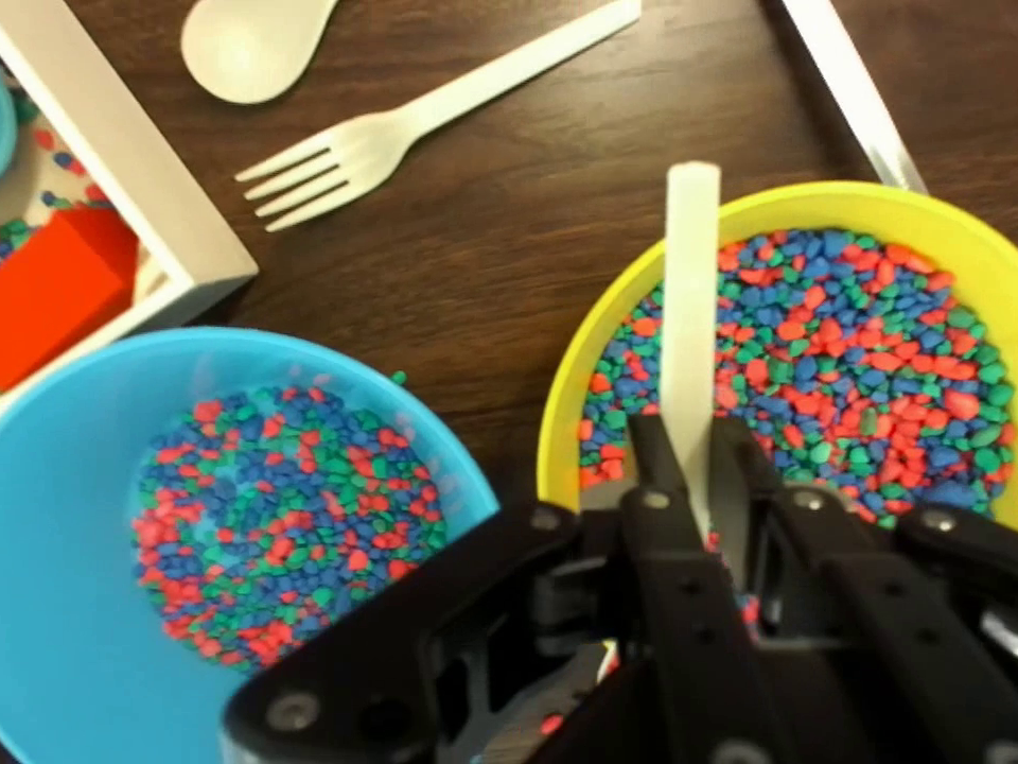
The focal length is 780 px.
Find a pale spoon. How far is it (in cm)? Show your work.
Position in the image: (691, 277)
Edges: (661, 346), (715, 348)
Span in the image = sqrt((715 - 661)^2 + (348 - 346)^2) = 54 px
Actual span ≈ 1.1 cm
Depth = focal length * actual span / span in the image = 780 * 1.1 / 54 = 15.9 cm
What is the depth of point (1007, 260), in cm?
22.7
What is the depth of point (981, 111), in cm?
28.6
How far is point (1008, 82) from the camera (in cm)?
28.4
